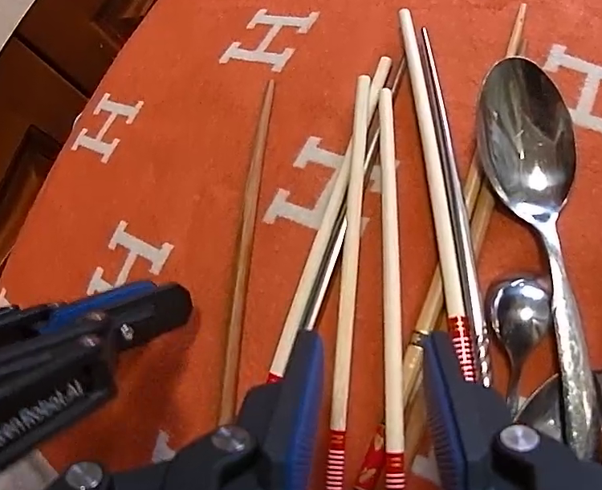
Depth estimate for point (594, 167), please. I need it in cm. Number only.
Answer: 16.5
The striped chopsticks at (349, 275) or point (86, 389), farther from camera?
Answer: striped chopsticks at (349, 275)
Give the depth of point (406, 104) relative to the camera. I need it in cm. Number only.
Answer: 21.0
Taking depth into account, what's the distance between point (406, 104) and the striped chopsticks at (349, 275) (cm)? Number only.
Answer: 8.3
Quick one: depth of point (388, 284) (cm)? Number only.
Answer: 17.7
